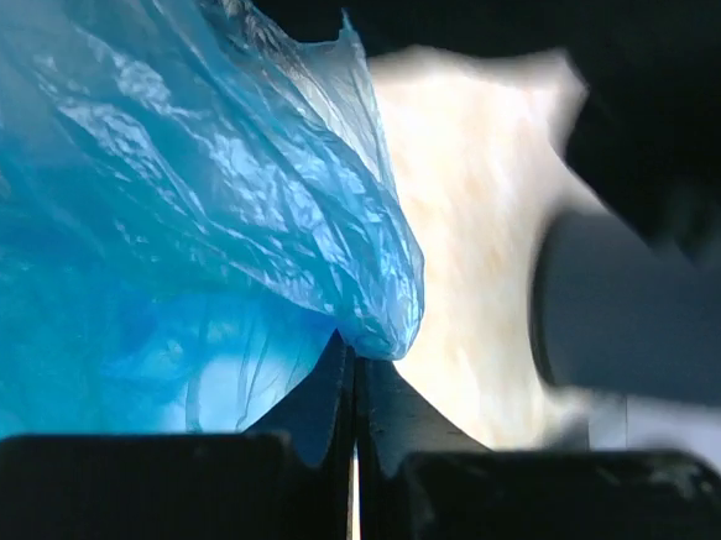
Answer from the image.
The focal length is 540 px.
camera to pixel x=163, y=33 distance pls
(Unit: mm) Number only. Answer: 199
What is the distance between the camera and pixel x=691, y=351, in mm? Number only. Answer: 474
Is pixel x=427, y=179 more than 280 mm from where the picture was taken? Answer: yes
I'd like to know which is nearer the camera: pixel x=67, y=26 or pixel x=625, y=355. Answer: pixel x=67, y=26
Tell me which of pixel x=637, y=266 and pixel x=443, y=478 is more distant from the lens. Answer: pixel x=637, y=266
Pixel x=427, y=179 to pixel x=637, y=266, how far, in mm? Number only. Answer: 253
